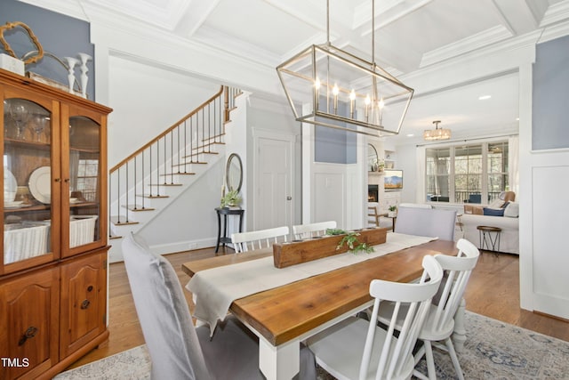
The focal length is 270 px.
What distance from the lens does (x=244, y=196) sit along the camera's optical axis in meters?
4.56

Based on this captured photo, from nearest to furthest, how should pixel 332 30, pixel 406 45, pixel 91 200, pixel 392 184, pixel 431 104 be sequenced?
pixel 91 200 < pixel 332 30 < pixel 406 45 < pixel 431 104 < pixel 392 184

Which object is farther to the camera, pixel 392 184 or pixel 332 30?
pixel 392 184

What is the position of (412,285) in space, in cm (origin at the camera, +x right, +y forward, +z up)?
(45, 97, -34)

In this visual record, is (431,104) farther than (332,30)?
Yes

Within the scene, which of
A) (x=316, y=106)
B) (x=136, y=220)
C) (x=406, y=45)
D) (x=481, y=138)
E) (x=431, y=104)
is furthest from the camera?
(x=481, y=138)

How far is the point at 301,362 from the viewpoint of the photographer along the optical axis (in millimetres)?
1176

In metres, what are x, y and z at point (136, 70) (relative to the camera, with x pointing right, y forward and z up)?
(-2.80, 5.16, 2.26)

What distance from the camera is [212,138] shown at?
19.0ft

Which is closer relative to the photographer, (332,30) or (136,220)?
(332,30)

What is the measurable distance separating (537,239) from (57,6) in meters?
4.45

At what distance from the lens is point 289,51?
9.89 ft

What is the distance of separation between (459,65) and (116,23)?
338 centimetres

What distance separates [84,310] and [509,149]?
945 cm

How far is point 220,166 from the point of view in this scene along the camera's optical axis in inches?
210

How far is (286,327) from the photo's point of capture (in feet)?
3.05

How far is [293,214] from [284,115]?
71.2 inches

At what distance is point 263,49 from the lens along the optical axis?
2982 millimetres

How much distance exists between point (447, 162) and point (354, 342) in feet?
29.7

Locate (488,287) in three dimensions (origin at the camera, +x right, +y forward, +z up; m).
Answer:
(2.39, 3.20, -1.14)

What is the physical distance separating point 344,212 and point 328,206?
366mm

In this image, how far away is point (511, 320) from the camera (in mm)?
2414

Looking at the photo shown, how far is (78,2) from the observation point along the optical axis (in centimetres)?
203
